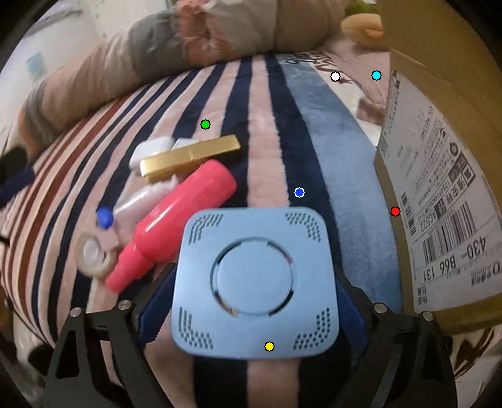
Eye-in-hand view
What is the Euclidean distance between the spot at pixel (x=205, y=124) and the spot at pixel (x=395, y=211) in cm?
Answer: 22.1
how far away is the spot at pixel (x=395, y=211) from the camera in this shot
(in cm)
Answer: 10.9
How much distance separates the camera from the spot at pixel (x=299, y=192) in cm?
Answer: 14.3
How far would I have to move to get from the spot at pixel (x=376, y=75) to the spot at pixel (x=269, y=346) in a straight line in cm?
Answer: 33.2
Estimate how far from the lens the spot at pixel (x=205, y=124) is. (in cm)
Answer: 21.6
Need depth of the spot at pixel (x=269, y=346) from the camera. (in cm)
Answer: 6.8
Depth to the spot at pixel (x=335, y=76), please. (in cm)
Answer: 26.8
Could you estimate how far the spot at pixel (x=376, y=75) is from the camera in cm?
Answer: 18.1
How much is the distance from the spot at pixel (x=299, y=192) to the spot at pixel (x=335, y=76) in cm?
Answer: 29.8
